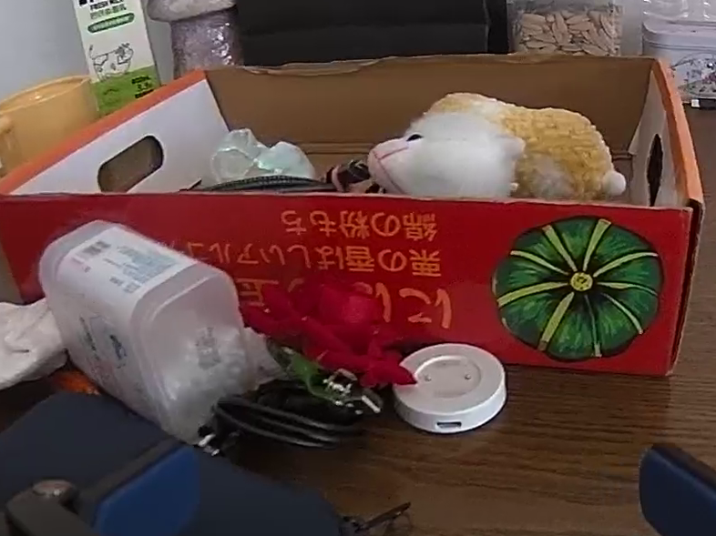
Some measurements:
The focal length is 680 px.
breadth of the round white disc: 1.6 inches
the plush toy vs the dark blue pouch closest: the dark blue pouch
closest to lens, the round white disc or the white plastic container: the white plastic container
the red flower depth value: 8.6 inches
the red cardboard box depth from viewpoint: 9.9 inches
